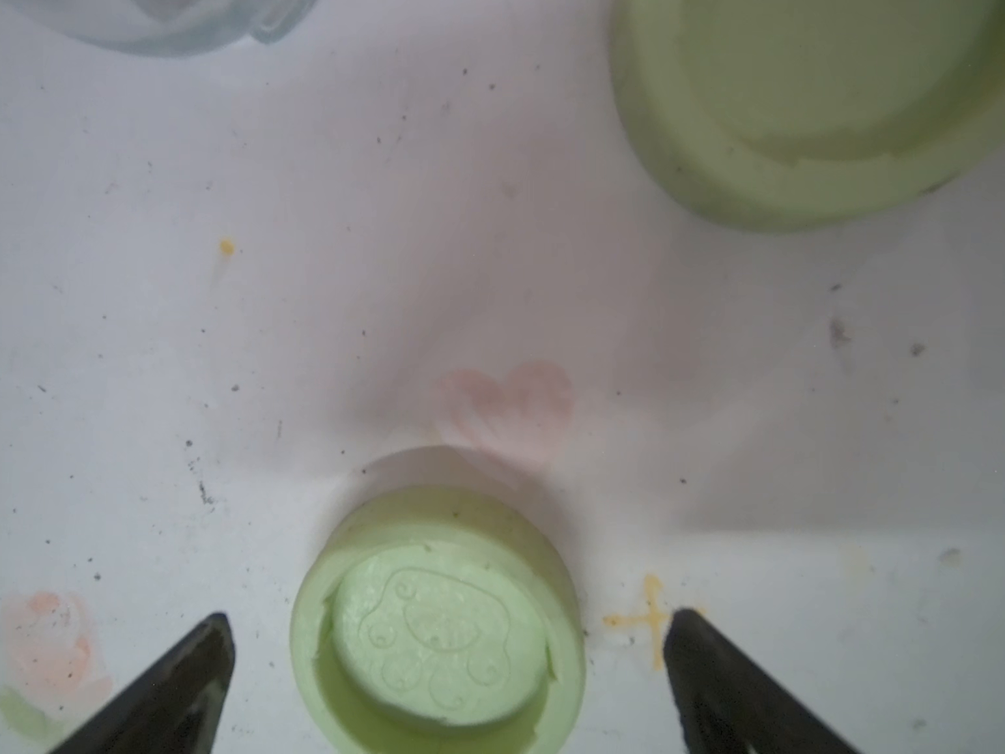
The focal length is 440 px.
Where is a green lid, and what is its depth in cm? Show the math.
Pixel: (436, 630)
Opposite edges: (292, 620), (579, 620)
Span in the image = 579 - 292 = 287 px
Actual span: about 7.7 cm
Distance = focal length * actual span / span in the image = 440 * 7.7 / 287 = 11.8 cm
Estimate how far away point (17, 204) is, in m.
0.128
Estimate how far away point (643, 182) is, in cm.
10.4
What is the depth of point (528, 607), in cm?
11.5
